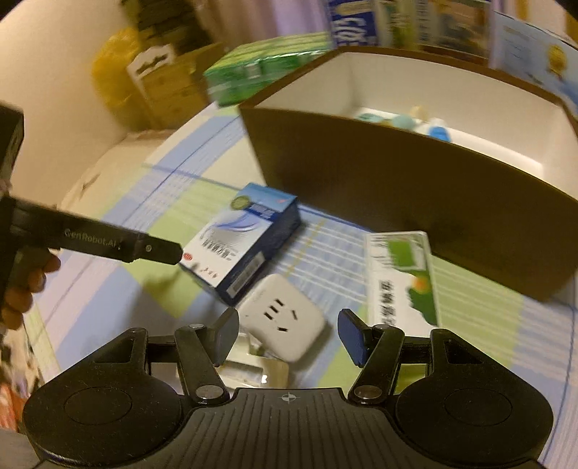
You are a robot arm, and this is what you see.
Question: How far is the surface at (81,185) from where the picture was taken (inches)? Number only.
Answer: 45.7

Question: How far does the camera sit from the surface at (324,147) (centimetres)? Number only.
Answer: 21.0

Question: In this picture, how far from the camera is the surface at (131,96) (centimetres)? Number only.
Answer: 111.0

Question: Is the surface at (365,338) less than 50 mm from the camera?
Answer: no

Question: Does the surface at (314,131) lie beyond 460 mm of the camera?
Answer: no

